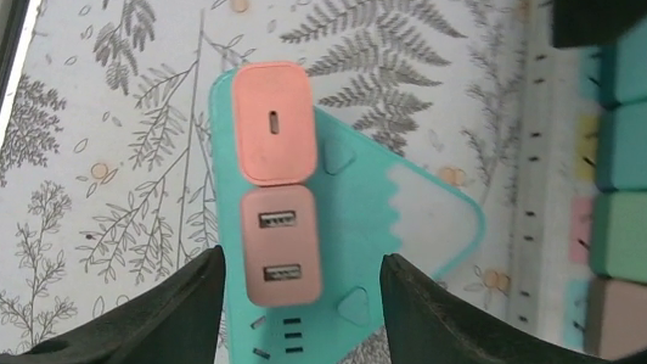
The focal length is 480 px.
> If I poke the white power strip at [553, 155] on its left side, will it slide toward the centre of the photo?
No.
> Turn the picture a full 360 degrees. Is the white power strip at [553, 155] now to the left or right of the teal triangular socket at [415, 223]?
Right.
